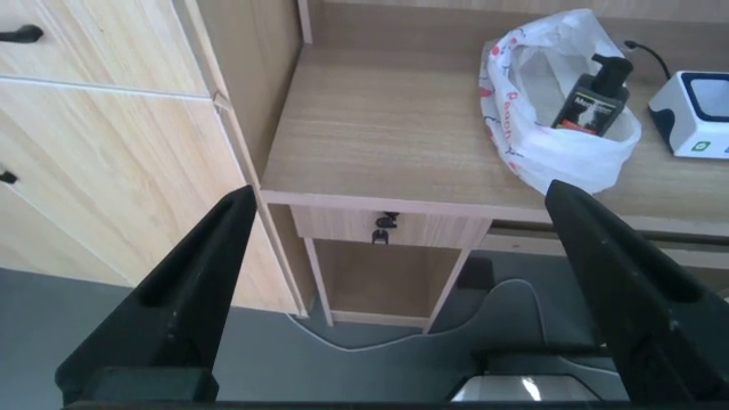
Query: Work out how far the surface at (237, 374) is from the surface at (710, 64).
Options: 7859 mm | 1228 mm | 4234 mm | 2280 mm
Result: 1228 mm
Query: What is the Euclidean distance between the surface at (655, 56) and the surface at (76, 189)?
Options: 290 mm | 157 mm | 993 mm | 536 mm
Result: 993 mm
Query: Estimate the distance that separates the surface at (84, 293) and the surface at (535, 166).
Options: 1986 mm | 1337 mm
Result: 1337 mm
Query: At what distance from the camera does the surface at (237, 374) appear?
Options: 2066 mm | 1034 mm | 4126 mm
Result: 1034 mm
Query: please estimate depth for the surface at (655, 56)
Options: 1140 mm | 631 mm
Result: 631 mm
